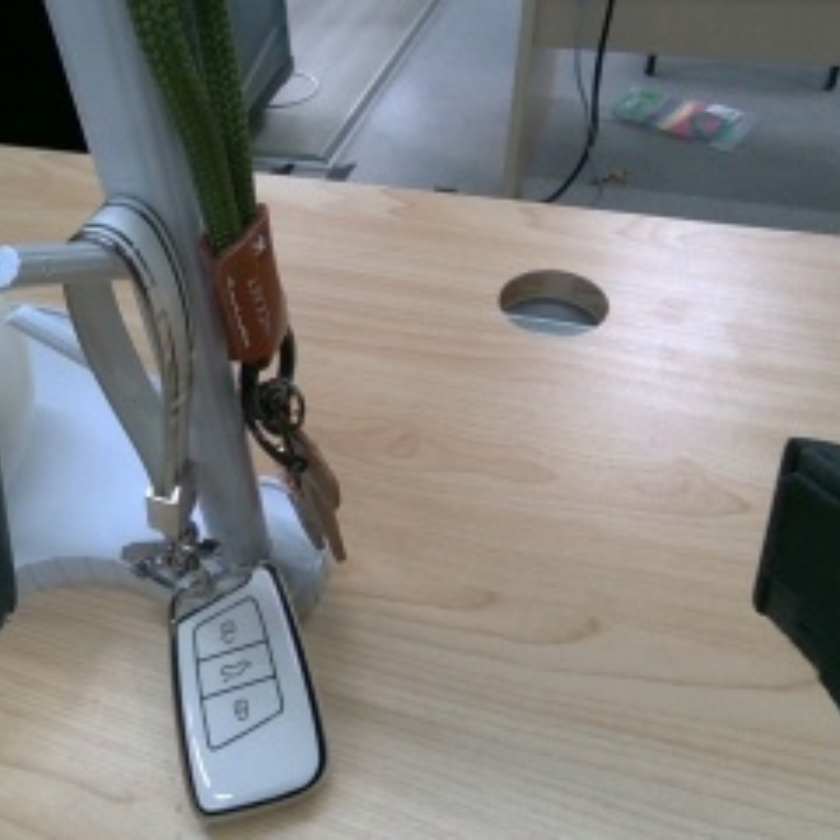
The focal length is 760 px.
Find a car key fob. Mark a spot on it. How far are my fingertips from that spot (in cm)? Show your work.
Where the fingertips would meet: pixel (380, 464), depth ≈ 11.2 cm
Car key fob: pixel (243, 680), depth ≈ 21.3 cm
Forward = object depth - fingertip depth = 21.3 - 11.2 = 10.1 cm
Right of the fingertips ≈ -3.0 cm
Down from the fingertips ≈ 6.7 cm
Total distance = √(forward² + right² + down²) = √(10.1² + (-3.0)² + 6.7²) = 12.5 cm
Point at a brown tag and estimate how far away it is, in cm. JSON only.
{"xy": [243, 271], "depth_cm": 16.9}
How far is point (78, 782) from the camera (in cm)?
22.2
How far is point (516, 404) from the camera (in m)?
0.312
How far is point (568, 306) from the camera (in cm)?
37.1
